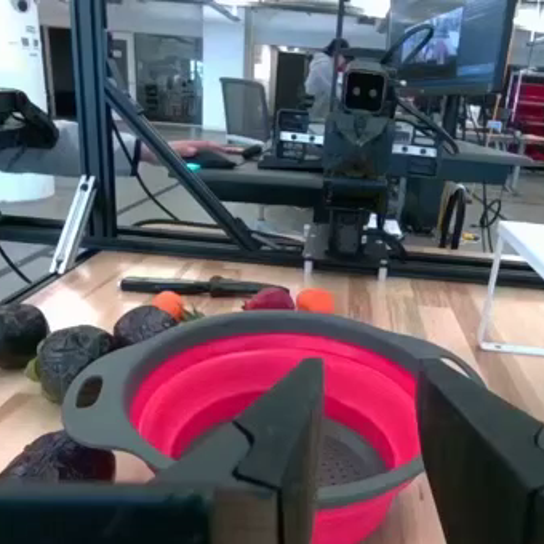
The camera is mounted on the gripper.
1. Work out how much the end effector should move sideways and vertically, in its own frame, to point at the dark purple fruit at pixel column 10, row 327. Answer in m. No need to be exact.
Move 0.27 metres to the left and 0.12 metres down.
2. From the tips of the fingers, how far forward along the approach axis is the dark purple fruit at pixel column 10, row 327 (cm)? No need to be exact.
29 centimetres more.
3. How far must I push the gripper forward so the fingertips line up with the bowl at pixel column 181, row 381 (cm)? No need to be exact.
Still 20 centimetres.
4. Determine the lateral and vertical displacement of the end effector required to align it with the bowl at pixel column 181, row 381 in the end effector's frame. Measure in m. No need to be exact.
To center the bowl at pixel column 181, row 381 on the tool axis, the gripper moves 0.10 metres to the left and 0.12 metres down.
